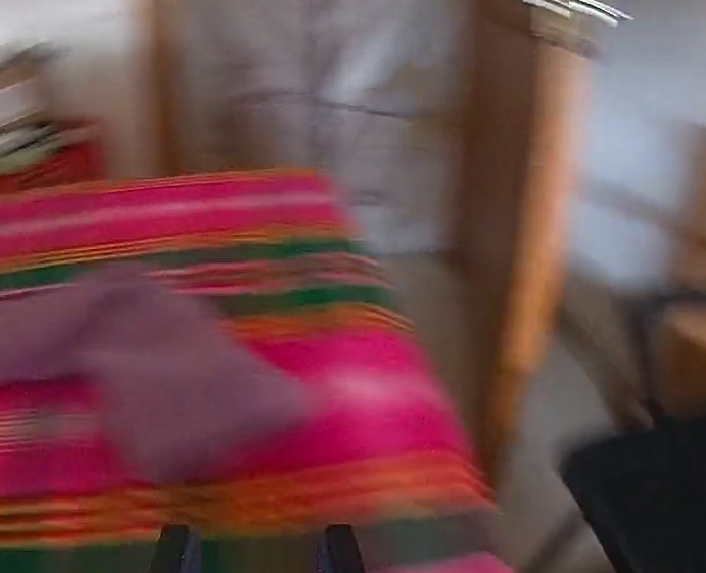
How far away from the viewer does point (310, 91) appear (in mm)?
1719

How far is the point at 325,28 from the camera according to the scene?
163.9 cm

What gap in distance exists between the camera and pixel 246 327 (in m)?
0.379

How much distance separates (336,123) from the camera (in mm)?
1784

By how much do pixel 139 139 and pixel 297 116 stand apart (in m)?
0.510

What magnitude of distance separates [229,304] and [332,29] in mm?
1443

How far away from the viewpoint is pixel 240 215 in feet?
1.740

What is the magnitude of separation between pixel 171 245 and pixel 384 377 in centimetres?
22.2

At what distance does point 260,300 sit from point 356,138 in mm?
1481

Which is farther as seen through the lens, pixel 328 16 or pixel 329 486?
pixel 328 16

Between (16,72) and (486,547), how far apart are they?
1280 millimetres

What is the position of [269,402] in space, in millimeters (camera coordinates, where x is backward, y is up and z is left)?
(-261, -49, 35)

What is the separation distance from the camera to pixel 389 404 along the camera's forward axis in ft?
1.058

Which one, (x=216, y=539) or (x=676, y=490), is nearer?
(x=216, y=539)

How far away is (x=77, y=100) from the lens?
1.299 m

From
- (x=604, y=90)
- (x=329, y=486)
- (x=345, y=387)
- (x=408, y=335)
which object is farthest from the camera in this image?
(x=604, y=90)

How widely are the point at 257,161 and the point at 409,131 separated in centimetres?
45.4

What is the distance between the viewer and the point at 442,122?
6.084 ft

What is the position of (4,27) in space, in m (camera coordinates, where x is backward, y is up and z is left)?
(-1.169, 0.610, 0.739)

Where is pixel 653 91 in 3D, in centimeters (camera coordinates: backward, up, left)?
(-118.0, 42.3, -63.4)

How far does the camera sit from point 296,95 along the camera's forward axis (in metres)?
1.715

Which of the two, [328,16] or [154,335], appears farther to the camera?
[328,16]

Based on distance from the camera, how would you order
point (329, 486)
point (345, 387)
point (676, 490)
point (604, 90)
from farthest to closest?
1. point (604, 90)
2. point (676, 490)
3. point (345, 387)
4. point (329, 486)
